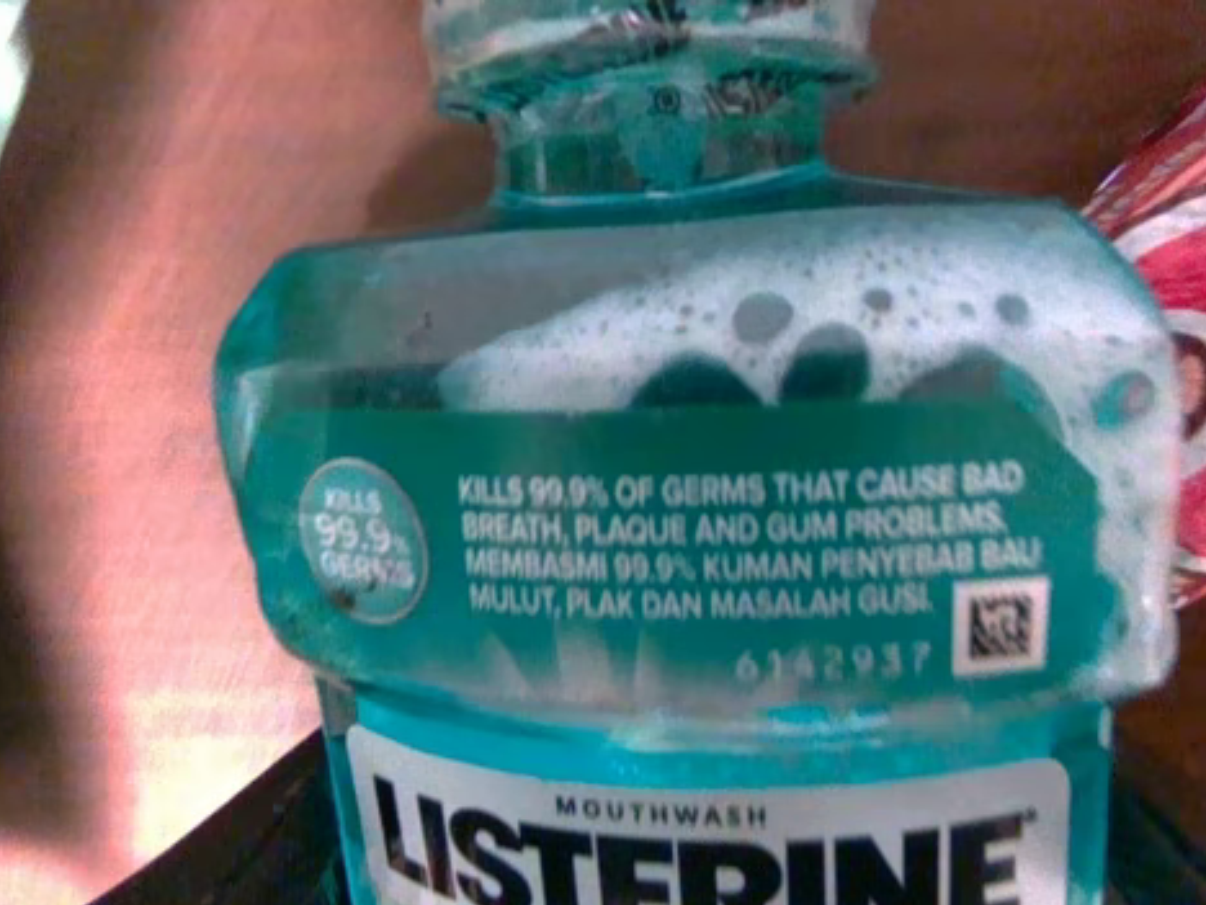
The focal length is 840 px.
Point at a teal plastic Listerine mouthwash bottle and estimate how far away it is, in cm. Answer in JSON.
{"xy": [699, 437], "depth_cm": 4.8}
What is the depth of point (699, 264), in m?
0.050
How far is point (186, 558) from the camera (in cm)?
9.5
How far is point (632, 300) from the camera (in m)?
0.050
